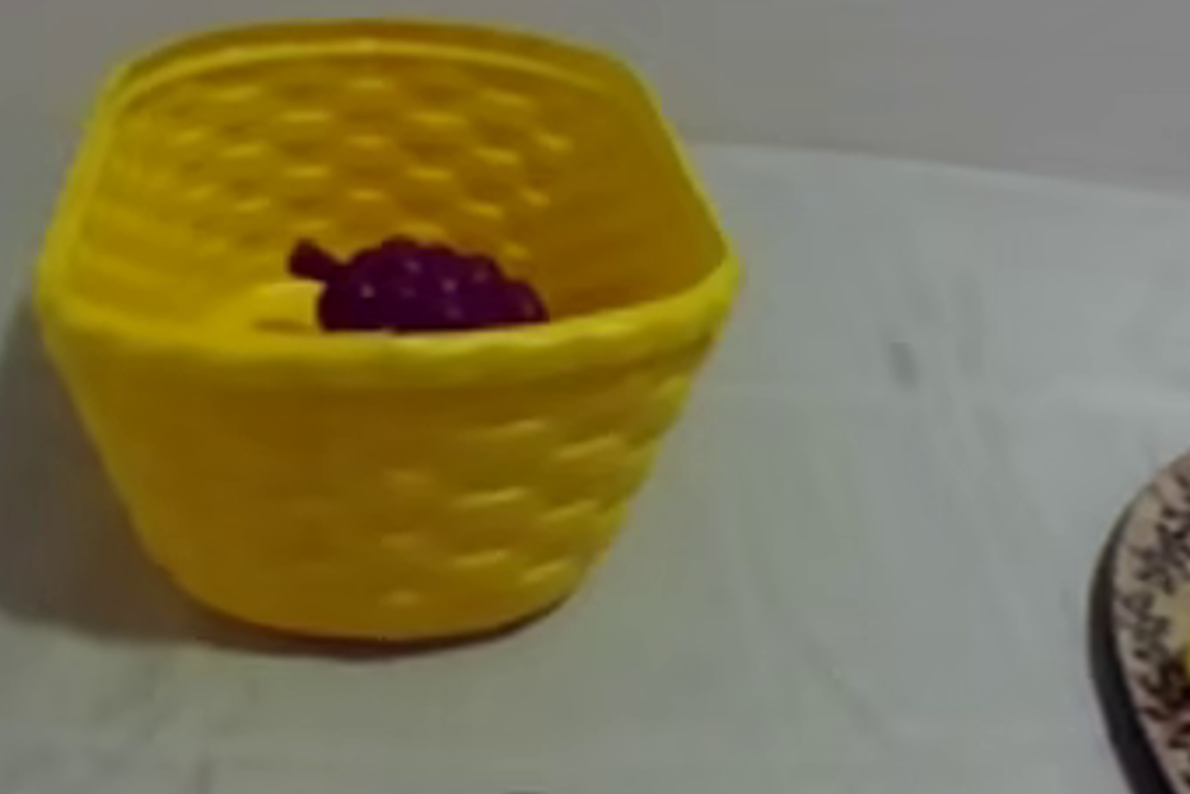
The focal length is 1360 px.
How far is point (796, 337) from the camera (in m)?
0.539
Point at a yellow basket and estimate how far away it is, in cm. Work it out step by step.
Pixel: (376, 484)
Edge pixels: (39, 307), (706, 351)
Size in the image = sqrt((706 - 39)**2 + (351 - 307)**2) = 668 px
Physical size ~ 17.3 cm
Depth = focal length * physical size / size in the image = 1360 * 17.3 / 668 = 35.2 cm
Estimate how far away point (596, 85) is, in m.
0.478
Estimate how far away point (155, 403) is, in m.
0.333
